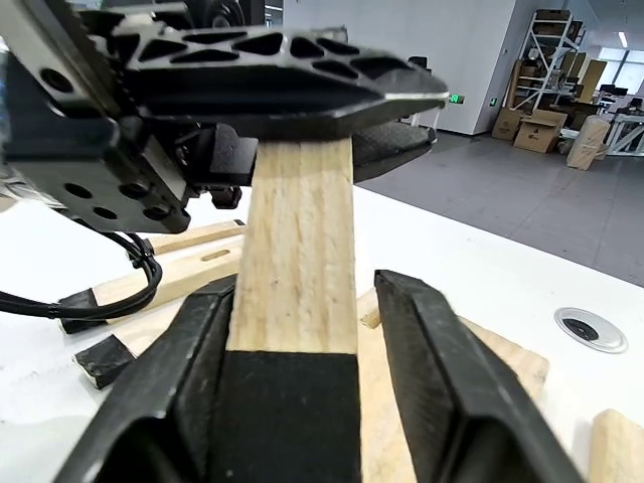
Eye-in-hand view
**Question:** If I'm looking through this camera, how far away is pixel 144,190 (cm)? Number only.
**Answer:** 9.0

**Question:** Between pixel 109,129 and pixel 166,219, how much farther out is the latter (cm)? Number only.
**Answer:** 2.6

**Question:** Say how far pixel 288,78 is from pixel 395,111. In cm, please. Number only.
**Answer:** 3.1

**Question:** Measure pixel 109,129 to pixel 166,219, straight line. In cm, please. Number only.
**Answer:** 3.3

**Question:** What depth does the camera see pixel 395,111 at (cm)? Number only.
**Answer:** 8.7

